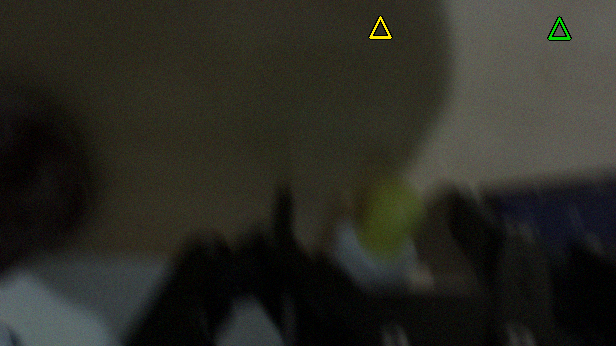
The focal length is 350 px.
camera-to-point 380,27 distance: 13.3 centimeters
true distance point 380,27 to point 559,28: 6.9 centimeters
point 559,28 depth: 13.5 centimeters
